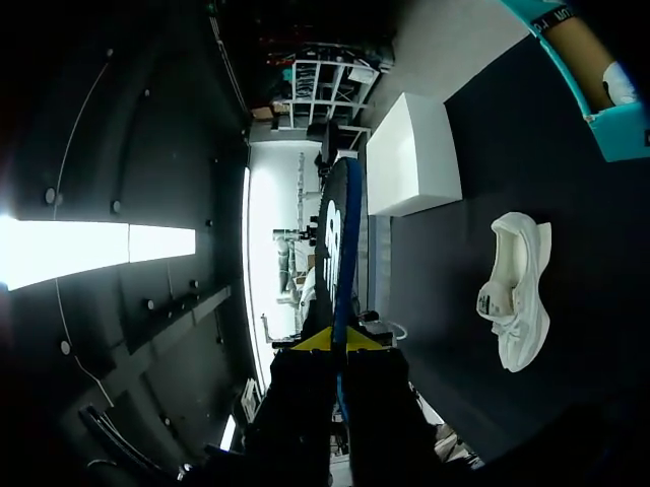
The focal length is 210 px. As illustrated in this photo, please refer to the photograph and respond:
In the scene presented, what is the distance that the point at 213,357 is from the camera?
382.3cm

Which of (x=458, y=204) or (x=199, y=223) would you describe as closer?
(x=458, y=204)

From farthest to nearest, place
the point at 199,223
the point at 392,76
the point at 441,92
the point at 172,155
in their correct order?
the point at 199,223
the point at 172,155
the point at 392,76
the point at 441,92

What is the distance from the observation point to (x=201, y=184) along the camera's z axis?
3671mm

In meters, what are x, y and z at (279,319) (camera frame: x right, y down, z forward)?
(-1.450, 1.659, 4.775)

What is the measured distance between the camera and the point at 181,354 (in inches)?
101.79

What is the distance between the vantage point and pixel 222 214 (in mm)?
4476

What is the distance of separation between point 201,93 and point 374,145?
3.85m

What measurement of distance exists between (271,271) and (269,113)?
3.64 meters

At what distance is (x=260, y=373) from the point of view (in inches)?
186.08

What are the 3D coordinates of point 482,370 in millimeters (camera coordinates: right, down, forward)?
(342, 291, 366)

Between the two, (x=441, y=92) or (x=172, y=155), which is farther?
(x=172, y=155)

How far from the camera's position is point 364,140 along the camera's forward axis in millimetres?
3635

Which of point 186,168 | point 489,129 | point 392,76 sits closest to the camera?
point 489,129

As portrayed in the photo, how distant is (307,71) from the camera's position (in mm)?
2398

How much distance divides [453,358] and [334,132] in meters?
3.52

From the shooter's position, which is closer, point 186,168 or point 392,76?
point 392,76

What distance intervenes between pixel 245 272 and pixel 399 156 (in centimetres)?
467.6

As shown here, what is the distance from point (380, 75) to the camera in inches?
102.29

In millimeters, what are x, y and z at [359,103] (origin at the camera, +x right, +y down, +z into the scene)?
(353, -2785, 3381)

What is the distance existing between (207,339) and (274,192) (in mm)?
3721

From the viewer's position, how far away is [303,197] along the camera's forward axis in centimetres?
395.3

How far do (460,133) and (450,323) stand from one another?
0.52 meters
